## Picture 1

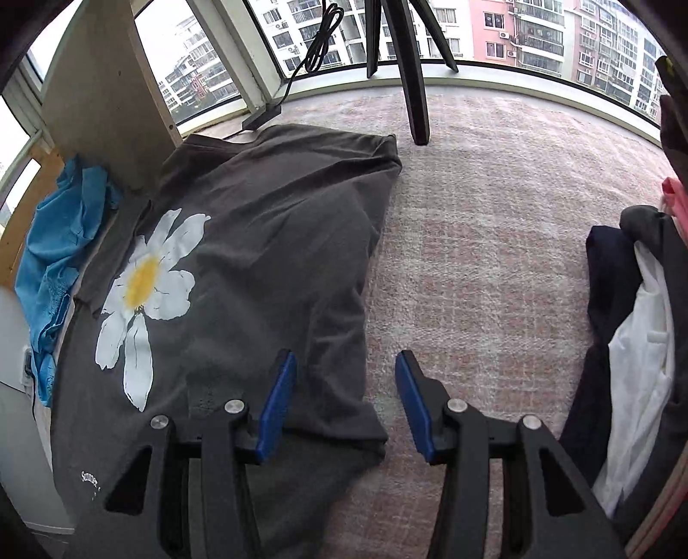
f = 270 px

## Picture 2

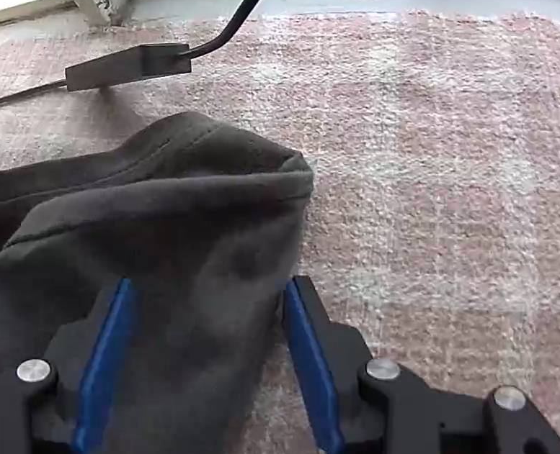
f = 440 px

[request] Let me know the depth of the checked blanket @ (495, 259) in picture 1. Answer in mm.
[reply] 137 millimeters from the camera.
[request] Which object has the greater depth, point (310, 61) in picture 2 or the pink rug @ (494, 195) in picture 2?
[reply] Point (310, 61) in picture 2 is further away.
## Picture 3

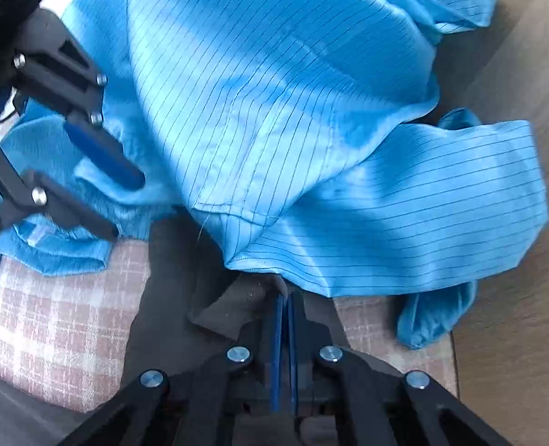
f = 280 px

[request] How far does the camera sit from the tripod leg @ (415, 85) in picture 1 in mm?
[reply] The tripod leg @ (415, 85) in picture 1 sits about 158 millimeters away.
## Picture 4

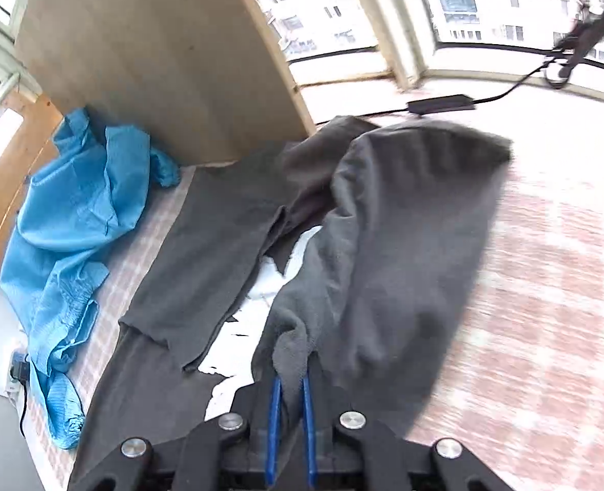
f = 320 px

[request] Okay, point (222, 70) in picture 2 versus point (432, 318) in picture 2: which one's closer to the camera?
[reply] Point (432, 318) in picture 2.
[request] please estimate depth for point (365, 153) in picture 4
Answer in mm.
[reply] 227 millimeters, roughly.
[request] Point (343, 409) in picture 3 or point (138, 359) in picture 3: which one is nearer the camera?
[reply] Should be point (343, 409) in picture 3.
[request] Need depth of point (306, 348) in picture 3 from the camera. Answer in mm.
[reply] The camera is 88 millimeters from point (306, 348) in picture 3.
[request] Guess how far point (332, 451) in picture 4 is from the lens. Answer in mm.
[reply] It's 65 millimeters away.
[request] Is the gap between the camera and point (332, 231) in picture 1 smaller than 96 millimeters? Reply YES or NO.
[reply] NO
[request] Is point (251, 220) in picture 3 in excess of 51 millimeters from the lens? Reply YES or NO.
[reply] YES
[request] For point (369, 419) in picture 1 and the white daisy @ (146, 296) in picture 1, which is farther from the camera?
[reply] The white daisy @ (146, 296) in picture 1 is farther.
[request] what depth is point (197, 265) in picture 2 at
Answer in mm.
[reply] I'd say 128 millimeters.
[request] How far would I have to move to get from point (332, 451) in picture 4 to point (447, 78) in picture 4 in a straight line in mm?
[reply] It comes to 358 millimeters.
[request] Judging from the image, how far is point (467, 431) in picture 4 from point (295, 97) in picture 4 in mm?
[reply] approx 293 millimeters
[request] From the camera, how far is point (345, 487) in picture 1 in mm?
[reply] 107 millimeters.
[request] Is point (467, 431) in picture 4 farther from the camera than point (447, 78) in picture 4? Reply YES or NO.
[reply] NO
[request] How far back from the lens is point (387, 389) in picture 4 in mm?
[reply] Close to 169 millimeters.
